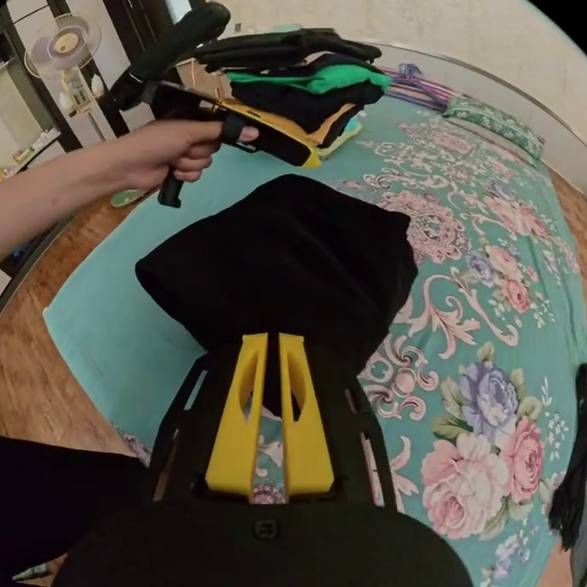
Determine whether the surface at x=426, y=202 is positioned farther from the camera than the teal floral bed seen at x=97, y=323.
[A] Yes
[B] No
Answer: [A]
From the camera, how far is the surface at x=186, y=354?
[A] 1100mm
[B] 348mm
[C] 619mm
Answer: [B]
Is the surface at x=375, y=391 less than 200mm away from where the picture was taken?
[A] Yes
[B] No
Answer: [B]
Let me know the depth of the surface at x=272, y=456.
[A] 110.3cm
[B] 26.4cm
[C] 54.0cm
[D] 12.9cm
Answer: [B]
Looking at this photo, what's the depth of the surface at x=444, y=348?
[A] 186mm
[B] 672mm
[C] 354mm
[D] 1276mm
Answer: [C]
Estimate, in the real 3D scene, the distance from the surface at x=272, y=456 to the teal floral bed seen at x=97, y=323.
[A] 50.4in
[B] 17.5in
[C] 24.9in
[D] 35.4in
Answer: [B]
